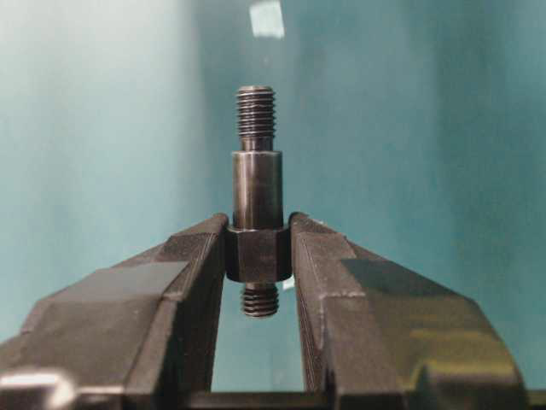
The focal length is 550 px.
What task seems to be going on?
Gripping a threaded metal part

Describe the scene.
Two dark gripper jaws close around a dark metal part with a hexagonal section and threaded ends. Behind it is a blurry, smooth teal surface with a small pale patch near the top.

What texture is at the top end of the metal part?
The top end has ridged screw threads.

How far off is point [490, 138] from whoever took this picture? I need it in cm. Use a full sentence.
From the viewpoint of this photo, point [490, 138] is 18.3 cm away.

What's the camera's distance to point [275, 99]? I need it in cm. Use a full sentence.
Relative to the camera, point [275, 99] sits at a depth of 18.9 cm.

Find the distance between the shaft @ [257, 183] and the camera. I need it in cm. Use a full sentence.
The distance between the lens and the shaft @ [257, 183] is 14.7 cm.

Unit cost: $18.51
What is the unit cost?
The unit cost is $18.51.

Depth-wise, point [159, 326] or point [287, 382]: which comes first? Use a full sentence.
Point [159, 326] and point [287, 382] differ in depth, and the closer of them is point [159, 326].

